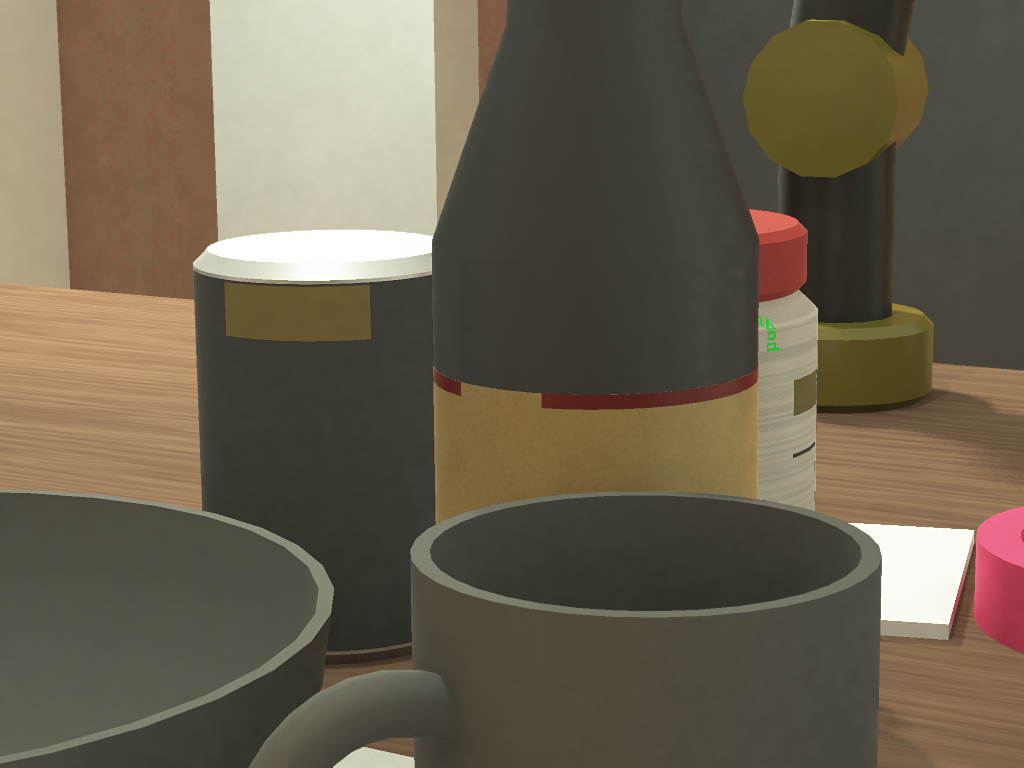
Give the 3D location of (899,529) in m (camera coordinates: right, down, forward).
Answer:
(0.125, 0.047, 0.735)

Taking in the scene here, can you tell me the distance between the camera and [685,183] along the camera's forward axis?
396mm

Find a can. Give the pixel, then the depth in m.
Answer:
(324, 411), 0.602 m

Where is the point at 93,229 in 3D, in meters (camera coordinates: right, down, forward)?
(-0.829, -0.306, 4.530)

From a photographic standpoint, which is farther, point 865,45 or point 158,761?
point 865,45

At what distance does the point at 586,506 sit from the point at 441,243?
2.25 inches

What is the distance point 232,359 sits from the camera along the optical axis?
0.608m

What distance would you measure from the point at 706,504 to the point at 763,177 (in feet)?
9.222

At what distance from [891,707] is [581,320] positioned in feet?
0.749

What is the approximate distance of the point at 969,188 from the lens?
3.021m

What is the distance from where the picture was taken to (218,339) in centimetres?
61.1

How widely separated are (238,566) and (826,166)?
47.7cm

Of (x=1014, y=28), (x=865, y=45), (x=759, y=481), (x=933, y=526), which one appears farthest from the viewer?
(x=1014, y=28)

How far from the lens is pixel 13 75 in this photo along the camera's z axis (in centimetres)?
434.9

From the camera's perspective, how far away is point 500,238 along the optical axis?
39.6 centimetres

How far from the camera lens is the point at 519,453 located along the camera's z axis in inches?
15.74

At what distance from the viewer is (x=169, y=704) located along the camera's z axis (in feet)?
1.635

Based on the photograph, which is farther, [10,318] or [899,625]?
[10,318]
